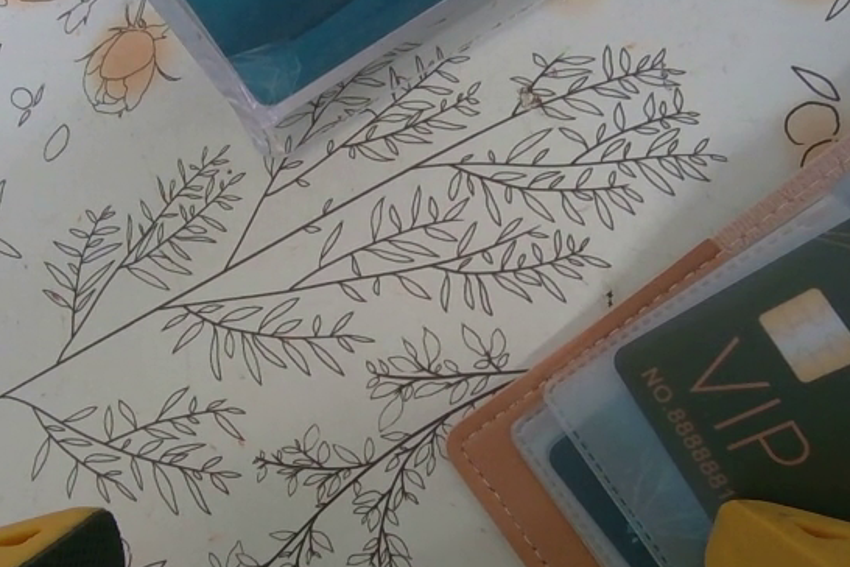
Out of the teal card at <614, 499> and the dark card marked VIP at <782, 385>, the TCP is closer to the teal card.
Distance from the claw tips to the tan card holder at <564, 525> is estimated at 28 mm.
